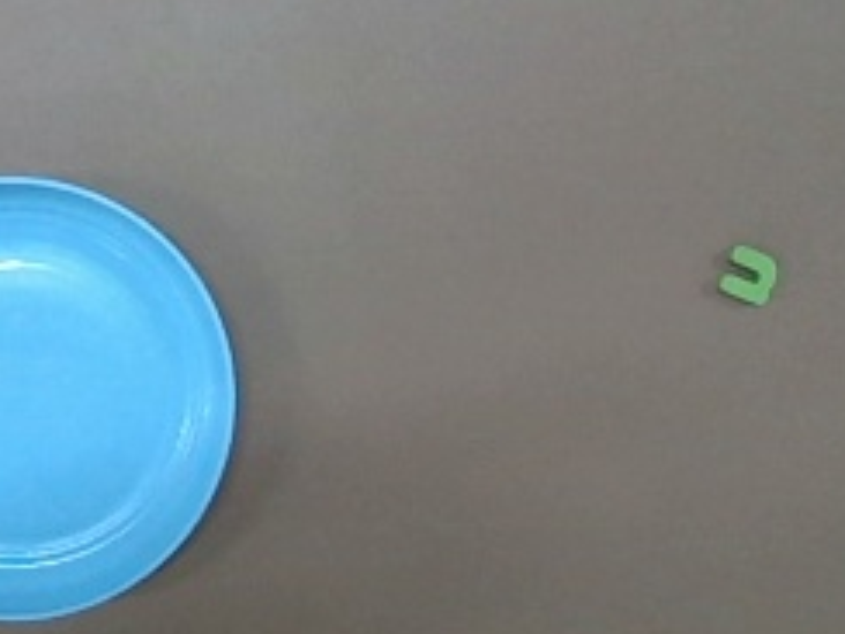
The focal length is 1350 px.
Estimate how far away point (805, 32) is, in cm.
63.1
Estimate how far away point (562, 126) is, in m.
0.627
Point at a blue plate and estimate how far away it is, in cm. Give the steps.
Position in the image: (15, 403)
Endpoints: (12, 178), (12, 621)
Apparent size = 621 - 178 = 443 px
Real size ~ 19.9 cm
Depth = focal length * real size / apparent size = 1350 * 19.9 / 443 = 60.6 cm
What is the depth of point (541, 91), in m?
0.626
